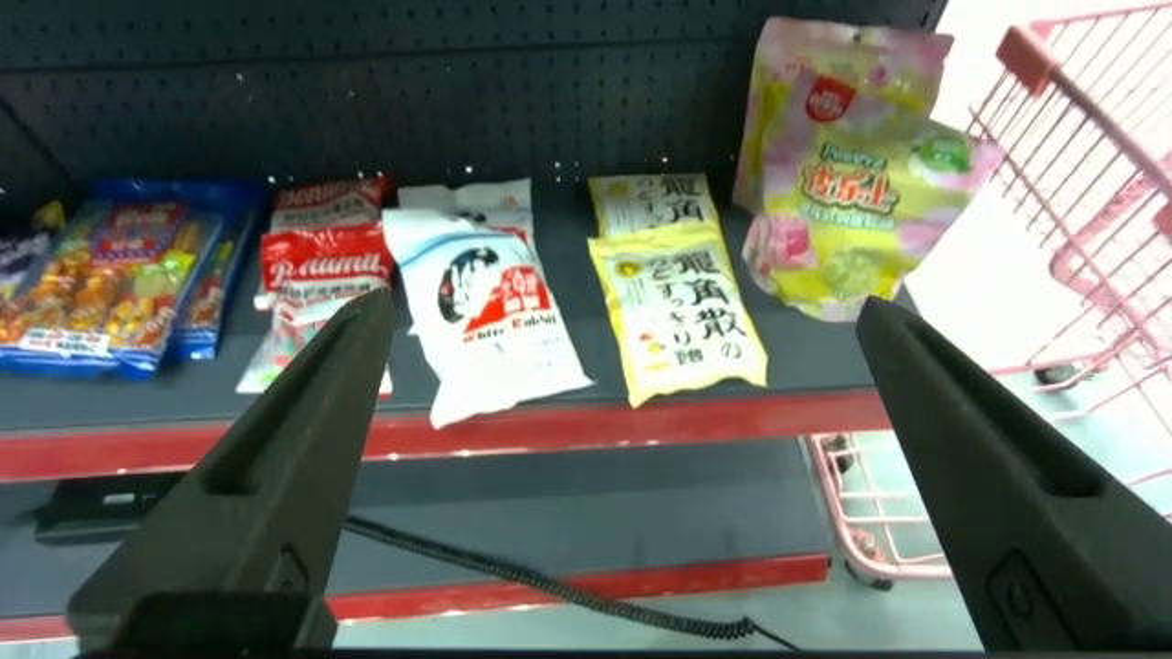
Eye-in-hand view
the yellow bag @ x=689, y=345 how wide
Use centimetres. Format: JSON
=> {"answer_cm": 11.8}
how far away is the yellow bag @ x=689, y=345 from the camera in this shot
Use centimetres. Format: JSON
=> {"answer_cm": 51.2}
